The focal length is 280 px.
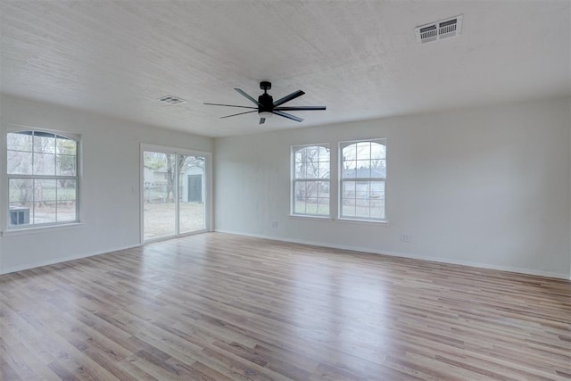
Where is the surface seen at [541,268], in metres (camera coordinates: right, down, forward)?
(3.79, 1.15, 4.13)

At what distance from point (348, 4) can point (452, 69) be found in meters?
1.77

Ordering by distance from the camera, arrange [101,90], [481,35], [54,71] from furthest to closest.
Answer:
[101,90], [54,71], [481,35]

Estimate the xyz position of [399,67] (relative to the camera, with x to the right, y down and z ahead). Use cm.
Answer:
(124, -135, 305)

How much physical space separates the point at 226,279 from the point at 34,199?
347 cm

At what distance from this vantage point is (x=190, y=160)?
7.12 metres

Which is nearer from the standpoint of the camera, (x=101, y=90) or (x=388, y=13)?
(x=388, y=13)

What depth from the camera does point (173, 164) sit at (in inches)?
262

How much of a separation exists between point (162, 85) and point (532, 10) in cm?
373

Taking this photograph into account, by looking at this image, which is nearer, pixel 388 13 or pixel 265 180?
pixel 388 13

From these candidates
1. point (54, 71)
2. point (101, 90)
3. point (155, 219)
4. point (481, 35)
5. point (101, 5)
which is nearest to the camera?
point (101, 5)

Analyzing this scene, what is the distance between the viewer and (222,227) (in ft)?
25.0

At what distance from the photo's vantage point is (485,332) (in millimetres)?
2508

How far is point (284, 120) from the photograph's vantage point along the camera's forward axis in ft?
17.6

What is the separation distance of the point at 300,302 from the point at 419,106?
11.7 ft

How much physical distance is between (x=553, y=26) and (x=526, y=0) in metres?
0.59

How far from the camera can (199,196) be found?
294 inches

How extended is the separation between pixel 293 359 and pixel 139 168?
516cm

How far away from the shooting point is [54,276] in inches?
157

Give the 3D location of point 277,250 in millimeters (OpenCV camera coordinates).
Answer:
(-171, 1204, 5617)

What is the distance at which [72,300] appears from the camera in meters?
3.18

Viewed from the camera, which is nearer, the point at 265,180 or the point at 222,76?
the point at 222,76

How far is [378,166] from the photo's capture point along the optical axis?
214 inches
